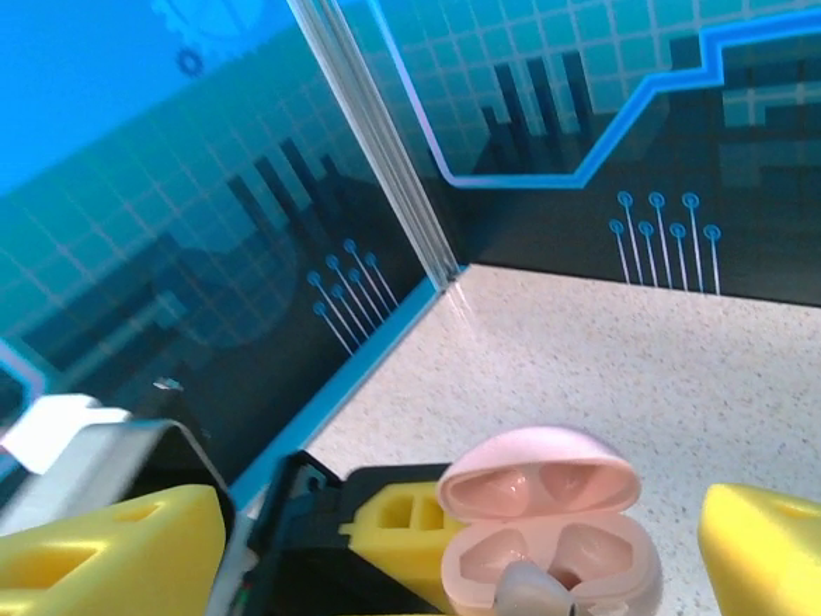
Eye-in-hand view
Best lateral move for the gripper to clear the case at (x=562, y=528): left.
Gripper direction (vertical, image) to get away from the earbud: up.
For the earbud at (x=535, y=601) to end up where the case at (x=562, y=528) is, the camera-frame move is 0.3 in to the right, 0.3 in up and 0.7 in forward.
